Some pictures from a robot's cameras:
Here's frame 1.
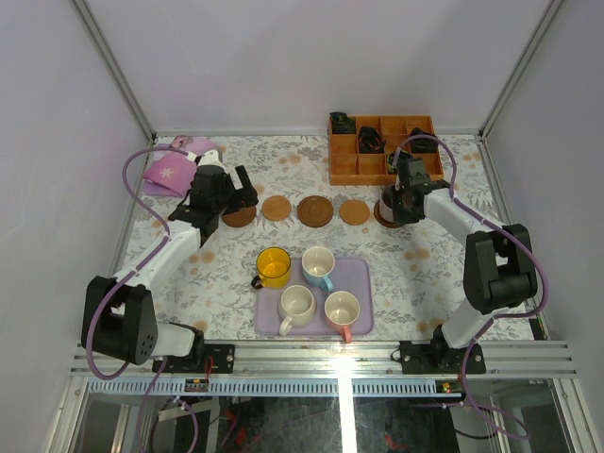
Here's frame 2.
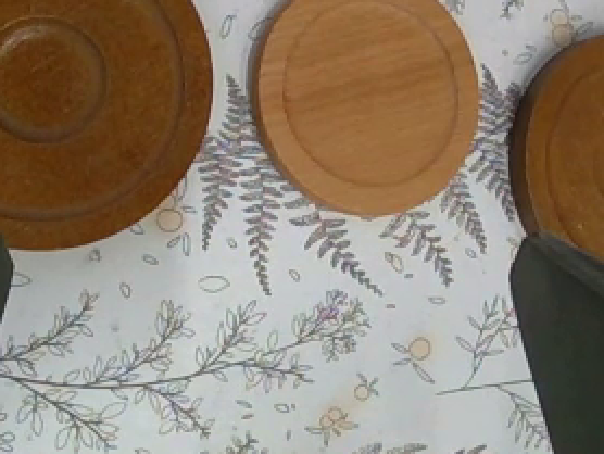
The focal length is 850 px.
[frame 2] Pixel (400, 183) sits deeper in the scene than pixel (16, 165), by 0.05 m.
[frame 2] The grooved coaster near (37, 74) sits 0.26 m from the camera.
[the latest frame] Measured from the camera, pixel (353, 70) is 0.30 m away.
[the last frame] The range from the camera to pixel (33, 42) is 0.26 m.
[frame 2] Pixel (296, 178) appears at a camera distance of 0.30 m.
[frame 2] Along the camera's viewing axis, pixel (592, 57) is 0.33 m out.
